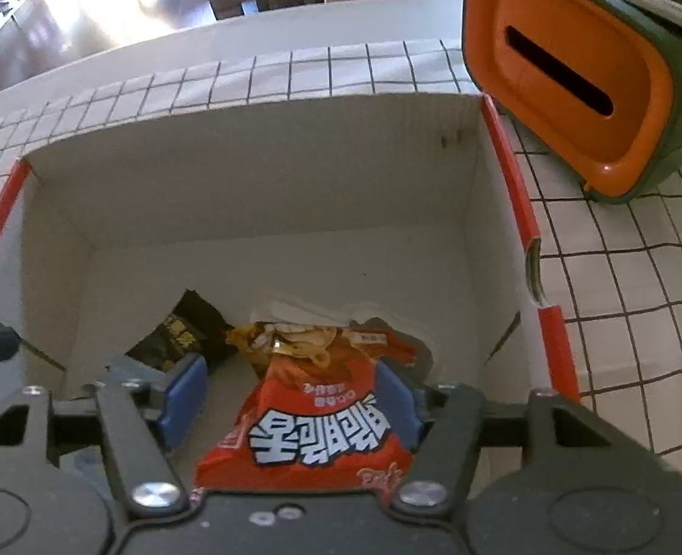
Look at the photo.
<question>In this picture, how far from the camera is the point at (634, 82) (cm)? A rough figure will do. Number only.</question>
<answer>20</answer>
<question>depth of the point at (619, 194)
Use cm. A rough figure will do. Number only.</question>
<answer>25</answer>
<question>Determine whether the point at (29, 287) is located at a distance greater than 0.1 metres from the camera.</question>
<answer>Yep</answer>
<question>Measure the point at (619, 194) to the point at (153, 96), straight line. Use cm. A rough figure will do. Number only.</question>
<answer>42</answer>
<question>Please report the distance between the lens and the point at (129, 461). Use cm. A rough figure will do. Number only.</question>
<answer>6</answer>
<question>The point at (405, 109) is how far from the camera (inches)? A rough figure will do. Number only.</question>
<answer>8</answer>
